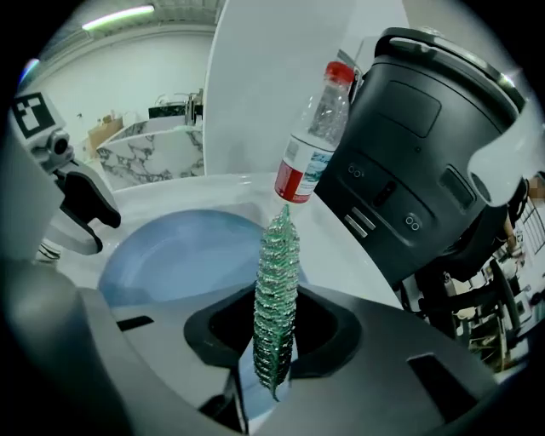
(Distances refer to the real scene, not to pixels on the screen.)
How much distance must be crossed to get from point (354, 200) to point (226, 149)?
0.408 meters

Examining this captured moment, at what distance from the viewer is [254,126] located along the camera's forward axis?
23.4 centimetres

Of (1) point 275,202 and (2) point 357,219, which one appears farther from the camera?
(2) point 357,219

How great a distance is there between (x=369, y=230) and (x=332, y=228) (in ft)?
0.867

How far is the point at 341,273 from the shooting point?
17.1cm

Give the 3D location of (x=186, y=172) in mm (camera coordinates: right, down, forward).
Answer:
(-385, -202, 485)

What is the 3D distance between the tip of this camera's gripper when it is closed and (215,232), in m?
0.115

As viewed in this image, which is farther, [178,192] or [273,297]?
[178,192]

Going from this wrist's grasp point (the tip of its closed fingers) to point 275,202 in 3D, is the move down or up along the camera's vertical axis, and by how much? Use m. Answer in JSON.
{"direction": "up", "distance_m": 0.081}

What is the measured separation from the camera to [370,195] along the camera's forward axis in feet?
1.132

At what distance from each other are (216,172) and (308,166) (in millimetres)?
217

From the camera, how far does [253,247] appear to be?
180 millimetres

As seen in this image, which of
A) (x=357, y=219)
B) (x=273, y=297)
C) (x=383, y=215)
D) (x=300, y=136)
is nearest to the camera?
(x=273, y=297)

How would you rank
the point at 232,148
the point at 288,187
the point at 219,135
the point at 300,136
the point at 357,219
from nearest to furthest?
the point at 300,136 → the point at 288,187 → the point at 219,135 → the point at 232,148 → the point at 357,219

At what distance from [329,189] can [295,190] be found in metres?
0.333

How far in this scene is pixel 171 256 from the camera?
0.142 m

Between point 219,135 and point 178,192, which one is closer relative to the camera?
point 178,192

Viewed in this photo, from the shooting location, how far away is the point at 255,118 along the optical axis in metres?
0.222

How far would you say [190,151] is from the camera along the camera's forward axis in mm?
432

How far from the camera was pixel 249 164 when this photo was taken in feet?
0.986

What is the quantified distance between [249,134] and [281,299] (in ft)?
0.954

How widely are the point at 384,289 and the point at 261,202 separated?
26.3 centimetres

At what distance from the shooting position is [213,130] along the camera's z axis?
0.672ft

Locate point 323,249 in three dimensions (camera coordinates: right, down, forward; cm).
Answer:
(7.7, 5.0, 19.3)

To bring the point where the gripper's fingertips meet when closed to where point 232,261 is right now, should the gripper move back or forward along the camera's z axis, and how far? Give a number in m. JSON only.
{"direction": "forward", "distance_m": 0.061}

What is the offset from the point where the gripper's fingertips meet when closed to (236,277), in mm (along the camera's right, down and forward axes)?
(-43, 24, 50)

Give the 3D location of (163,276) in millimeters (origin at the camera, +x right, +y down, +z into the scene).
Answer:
(-140, 74, 125)
